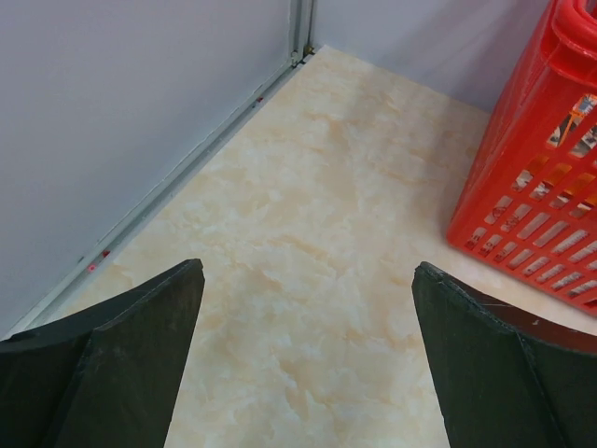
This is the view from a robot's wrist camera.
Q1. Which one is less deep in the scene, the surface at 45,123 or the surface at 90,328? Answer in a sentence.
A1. Between the surface at 45,123 and the surface at 90,328, the one more in the foreground is the surface at 90,328.

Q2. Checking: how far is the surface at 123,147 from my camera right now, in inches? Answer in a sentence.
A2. The range from the camera to the surface at 123,147 is 13.8 inches.

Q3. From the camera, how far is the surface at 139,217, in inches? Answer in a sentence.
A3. The z-distance from the camera to the surface at 139,217 is 15.4 inches.

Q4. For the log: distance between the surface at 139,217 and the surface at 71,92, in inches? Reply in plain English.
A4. Straight-line distance, the surface at 139,217 to the surface at 71,92: 5.8 inches.

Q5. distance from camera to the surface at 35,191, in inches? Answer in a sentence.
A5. The surface at 35,191 is at a depth of 11.4 inches.

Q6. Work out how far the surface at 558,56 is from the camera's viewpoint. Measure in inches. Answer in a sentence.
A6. The distance from the camera to the surface at 558,56 is 7.3 inches.

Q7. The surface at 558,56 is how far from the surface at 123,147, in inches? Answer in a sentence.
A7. The distance from the surface at 123,147 to the surface at 558,56 is 13.7 inches.

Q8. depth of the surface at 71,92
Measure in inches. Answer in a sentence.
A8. In camera coordinates, the surface at 71,92 has a depth of 10.9 inches.

